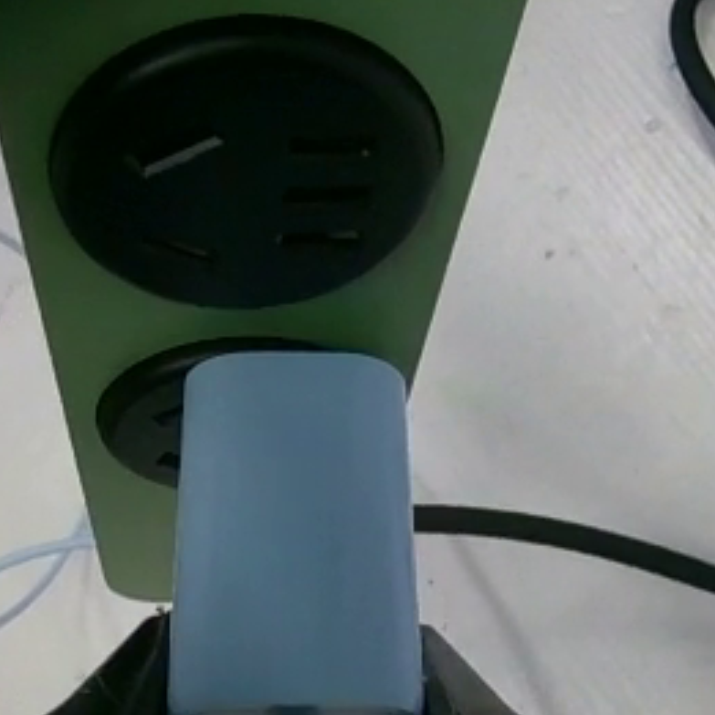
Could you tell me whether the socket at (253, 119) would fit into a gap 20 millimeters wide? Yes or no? No
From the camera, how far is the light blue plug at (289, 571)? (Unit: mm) 121
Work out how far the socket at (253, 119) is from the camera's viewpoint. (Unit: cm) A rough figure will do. 9
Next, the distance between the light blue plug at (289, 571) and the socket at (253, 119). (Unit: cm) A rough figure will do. 5
